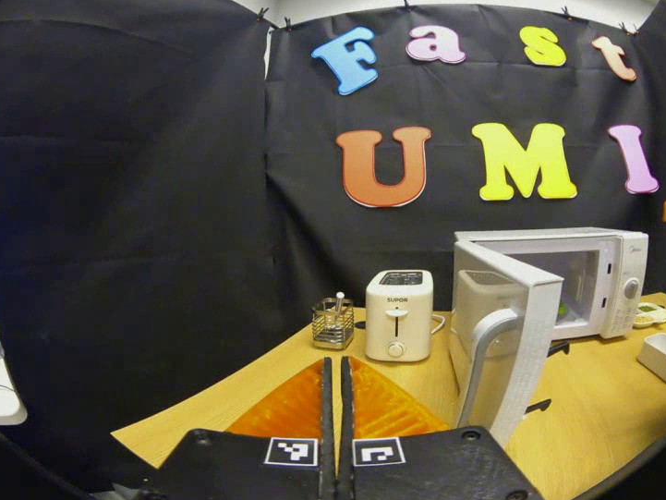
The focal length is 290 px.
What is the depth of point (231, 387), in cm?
38.3
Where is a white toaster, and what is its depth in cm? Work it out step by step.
Location: (401, 286)
Opposite edges: (366, 314), (432, 316)
Size in pixels = √((432 - 366)² + (316 - 314)²) = 66 px
Physical size ≈ 10.9 cm
Distance = focal length × physical size / size in pixels = 290 × 10.9 / 66 = 47.9 cm
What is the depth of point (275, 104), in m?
0.96
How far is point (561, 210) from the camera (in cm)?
75.7
